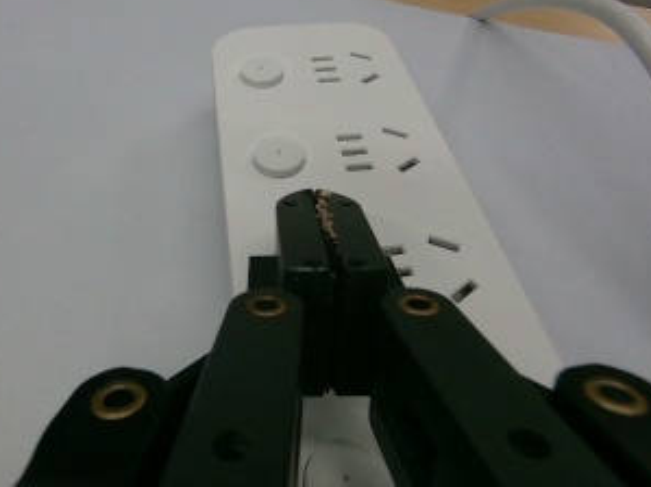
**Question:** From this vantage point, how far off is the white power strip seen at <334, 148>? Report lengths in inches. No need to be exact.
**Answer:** I'd estimate 5in.

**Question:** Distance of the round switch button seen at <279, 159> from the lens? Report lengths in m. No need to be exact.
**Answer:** Roughly 0.13m.

